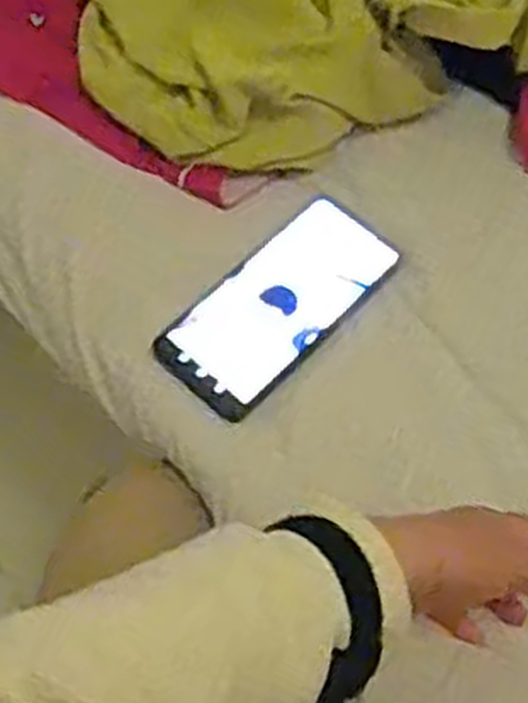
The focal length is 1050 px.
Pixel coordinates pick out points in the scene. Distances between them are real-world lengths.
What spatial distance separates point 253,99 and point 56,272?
17.6 centimetres

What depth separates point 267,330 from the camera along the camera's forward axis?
26.21 inches

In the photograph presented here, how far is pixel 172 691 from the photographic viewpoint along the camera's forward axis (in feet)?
1.187

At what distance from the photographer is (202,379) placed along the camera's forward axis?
0.660 m

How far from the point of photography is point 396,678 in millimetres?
591

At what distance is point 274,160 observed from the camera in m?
0.713

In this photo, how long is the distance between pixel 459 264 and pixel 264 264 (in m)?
0.129

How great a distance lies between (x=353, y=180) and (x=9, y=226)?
239 millimetres

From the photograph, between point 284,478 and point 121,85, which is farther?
point 121,85

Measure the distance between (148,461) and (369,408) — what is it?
0.141 m

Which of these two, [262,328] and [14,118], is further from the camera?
[14,118]

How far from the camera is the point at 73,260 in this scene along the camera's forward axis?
27.98 inches

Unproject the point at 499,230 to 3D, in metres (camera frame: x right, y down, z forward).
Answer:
(0.160, -0.082, 0.702)

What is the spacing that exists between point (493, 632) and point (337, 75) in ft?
1.174

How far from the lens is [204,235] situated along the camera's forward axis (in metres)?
0.696

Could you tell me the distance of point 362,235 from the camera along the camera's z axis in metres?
0.699

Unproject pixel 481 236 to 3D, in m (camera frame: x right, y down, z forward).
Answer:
(0.145, -0.076, 0.691)

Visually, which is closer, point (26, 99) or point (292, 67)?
point (292, 67)

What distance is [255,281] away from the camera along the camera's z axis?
68.2cm

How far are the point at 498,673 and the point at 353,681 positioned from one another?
16.9cm

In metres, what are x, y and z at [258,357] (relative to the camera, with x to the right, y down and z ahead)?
(-0.003, 0.004, 0.659)
